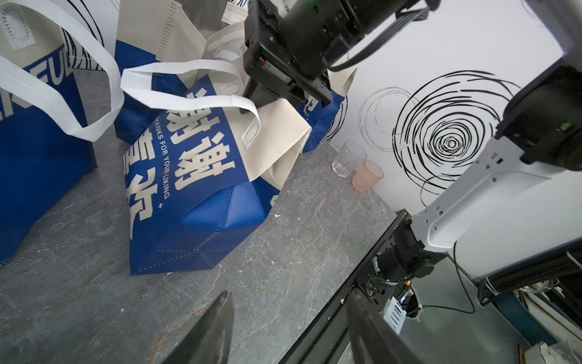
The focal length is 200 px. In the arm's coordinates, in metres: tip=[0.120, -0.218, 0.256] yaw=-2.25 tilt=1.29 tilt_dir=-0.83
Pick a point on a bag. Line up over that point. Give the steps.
Bag: at (47, 158)
Going straight down, the gripper lands at: (197, 361)
Error right in the picture ≈ -0.226 m
Error up in the picture ≈ 0.152 m
Picture right, in the arm's axes = (cos(yaw), sin(yaw)) = (cos(-2.25), sin(-2.25)) = (-0.628, -0.778)
Picture up, in the arm's axes = (-sin(yaw), cos(yaw)) = (0.778, -0.628)
Move = error right × picture right + error up × picture up = -0.226 × (-0.628, -0.778) + 0.152 × (0.778, -0.628) = (0.260, 0.080) m
Target = tip + move = (0.120, -0.218) + (0.260, 0.080) = (0.380, -0.138) m
Length of the move = √(0.260² + 0.080²) = 0.272 m
Lined up before moving (within 0.02 m)? 0.272 ≥ 0.02, so no
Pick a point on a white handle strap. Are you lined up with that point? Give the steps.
White handle strap: at (89, 133)
Going straight down, the gripper lands at: (197, 361)
Error right in the picture ≈ -0.169 m
Error up in the picture ≈ 0.139 m
Picture right, in the arm's axes = (cos(yaw), sin(yaw)) = (cos(-2.25), sin(-2.25)) = (-0.628, -0.778)
Picture up, in the arm's axes = (-sin(yaw), cos(yaw)) = (0.778, -0.628)
Move = error right × picture right + error up × picture up = -0.169 × (-0.628, -0.778) + 0.139 × (0.778, -0.628) = (0.214, 0.044) m
Target = tip + move = (0.120, -0.218) + (0.214, 0.044) = (0.334, -0.174) m
Length of the move = √(0.214² + 0.044²) = 0.218 m
Lined up (within 0.02 m)? 0.218 ≥ 0.02, so no
